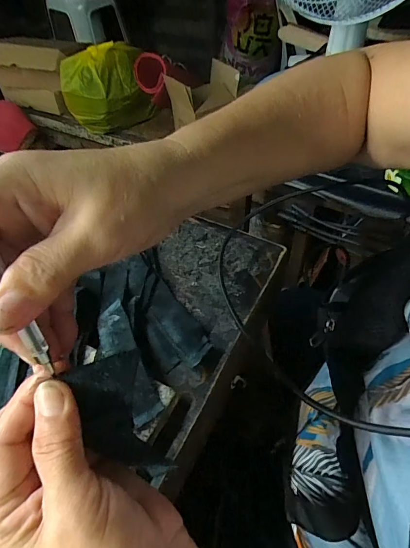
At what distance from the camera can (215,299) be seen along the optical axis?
362 millimetres

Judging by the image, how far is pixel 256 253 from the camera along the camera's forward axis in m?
0.396

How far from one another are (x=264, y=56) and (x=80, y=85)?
1.289 m

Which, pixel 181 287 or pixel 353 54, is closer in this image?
pixel 353 54

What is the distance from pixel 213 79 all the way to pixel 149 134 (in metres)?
0.276

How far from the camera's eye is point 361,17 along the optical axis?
489mm

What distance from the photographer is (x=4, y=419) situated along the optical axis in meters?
0.160

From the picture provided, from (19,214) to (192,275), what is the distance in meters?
0.247

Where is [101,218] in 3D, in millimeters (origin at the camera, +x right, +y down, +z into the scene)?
(-43, -23, 149)

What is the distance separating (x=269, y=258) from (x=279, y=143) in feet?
0.554

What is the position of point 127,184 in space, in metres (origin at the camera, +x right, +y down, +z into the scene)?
(-0.034, -0.039, 0.157)

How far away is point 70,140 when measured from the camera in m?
1.288

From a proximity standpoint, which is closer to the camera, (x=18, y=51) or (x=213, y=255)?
(x=213, y=255)

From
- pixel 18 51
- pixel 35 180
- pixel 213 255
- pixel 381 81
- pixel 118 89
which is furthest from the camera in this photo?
pixel 18 51

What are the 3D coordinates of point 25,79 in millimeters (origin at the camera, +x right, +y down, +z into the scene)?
(-570, -616, 1130)

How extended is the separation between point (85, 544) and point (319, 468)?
0.250 metres

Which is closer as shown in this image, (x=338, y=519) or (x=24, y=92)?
(x=338, y=519)

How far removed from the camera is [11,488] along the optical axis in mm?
156

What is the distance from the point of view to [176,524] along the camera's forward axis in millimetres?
185

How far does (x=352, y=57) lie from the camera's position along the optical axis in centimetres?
27.0

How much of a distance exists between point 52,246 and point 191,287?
23.8 cm

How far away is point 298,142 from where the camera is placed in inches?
9.70

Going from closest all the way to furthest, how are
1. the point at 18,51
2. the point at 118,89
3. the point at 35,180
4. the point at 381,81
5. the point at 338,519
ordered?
the point at 35,180
the point at 381,81
the point at 338,519
the point at 118,89
the point at 18,51
